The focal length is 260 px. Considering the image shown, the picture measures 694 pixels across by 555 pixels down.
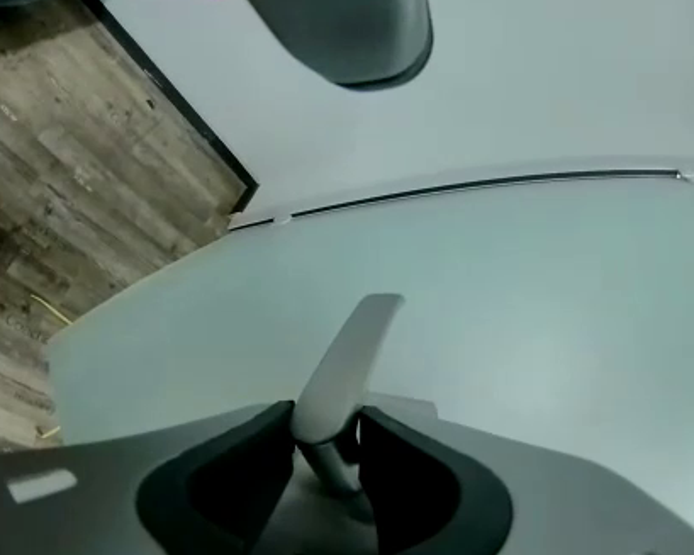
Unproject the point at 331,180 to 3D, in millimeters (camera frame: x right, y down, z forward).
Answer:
(-48, -320, 818)

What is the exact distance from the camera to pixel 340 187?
82.7cm

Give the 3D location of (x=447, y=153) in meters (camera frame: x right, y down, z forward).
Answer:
(0.273, -0.335, 0.639)

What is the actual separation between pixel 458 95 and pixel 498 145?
0.158 metres

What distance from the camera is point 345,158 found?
2.477ft

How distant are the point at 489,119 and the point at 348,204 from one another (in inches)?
18.12

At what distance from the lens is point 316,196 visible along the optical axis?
0.868 meters

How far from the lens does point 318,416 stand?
8.7 centimetres

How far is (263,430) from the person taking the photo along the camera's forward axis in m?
0.071

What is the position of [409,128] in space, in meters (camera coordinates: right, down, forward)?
(0.172, -0.402, 0.632)

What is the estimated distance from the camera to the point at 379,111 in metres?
0.630

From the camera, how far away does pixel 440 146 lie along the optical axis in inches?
25.02

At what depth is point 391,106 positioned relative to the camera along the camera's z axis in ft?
2.006

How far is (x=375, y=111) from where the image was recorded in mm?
635
